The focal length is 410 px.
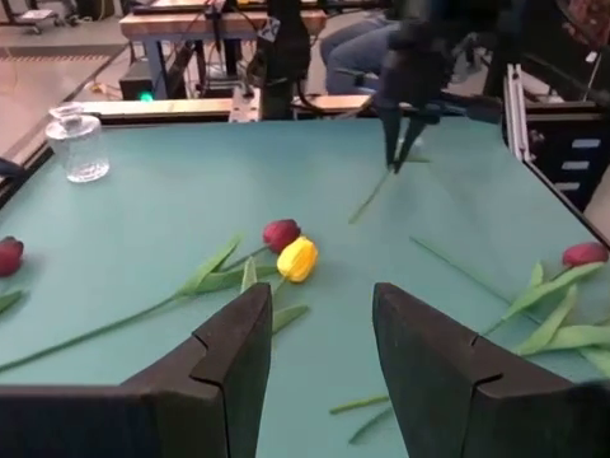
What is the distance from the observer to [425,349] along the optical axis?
7.6cm

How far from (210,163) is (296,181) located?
0.14 m

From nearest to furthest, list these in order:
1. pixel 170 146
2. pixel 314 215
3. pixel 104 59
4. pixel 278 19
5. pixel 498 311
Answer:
1. pixel 498 311
2. pixel 314 215
3. pixel 278 19
4. pixel 170 146
5. pixel 104 59

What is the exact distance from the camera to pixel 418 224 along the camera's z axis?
0.50m

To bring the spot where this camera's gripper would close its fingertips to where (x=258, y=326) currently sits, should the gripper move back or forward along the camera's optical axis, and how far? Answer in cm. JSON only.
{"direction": "back", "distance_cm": 3.1}

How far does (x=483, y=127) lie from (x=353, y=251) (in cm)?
40.5

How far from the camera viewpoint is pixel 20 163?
595 mm

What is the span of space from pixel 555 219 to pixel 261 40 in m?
0.47

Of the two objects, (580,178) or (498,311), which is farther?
(580,178)

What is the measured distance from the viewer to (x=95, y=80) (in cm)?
343.7

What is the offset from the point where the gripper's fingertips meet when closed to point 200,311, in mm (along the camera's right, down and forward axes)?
(-107, 59, 281)

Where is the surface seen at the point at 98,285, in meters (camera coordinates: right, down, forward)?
(-0.214, 0.058, 0.416)

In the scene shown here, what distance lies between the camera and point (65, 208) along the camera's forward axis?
523mm

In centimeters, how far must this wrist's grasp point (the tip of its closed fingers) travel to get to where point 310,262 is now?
30.9

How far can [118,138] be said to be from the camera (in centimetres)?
68.3

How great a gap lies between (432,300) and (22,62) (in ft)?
15.61

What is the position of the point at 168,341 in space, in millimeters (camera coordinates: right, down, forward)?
(-123, 101, 364)

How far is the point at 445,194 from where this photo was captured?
0.55 metres

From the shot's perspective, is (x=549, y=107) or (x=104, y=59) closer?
(x=549, y=107)

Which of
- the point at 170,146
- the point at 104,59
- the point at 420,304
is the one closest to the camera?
the point at 420,304

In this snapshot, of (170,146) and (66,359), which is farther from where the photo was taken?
(170,146)

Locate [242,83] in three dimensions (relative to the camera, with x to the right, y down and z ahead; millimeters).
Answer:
(-125, -288, 811)

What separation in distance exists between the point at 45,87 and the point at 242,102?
3420mm

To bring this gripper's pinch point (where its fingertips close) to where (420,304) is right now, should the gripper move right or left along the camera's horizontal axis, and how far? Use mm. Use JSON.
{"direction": "right", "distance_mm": 19}

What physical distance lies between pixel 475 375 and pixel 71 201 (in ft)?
1.91

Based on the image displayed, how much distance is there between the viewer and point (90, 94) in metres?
3.18

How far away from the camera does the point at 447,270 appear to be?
438 millimetres
